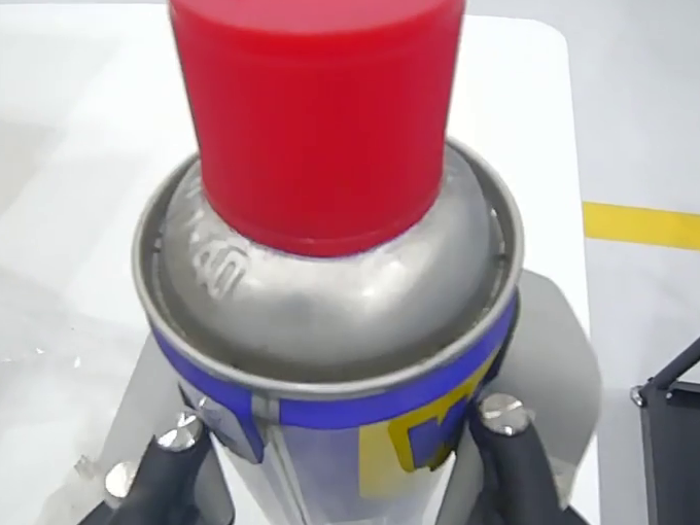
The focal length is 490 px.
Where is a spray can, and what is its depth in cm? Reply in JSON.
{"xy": [328, 269], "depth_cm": 6.8}
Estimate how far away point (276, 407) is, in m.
0.07
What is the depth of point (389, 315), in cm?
6.9
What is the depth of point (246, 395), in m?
0.07
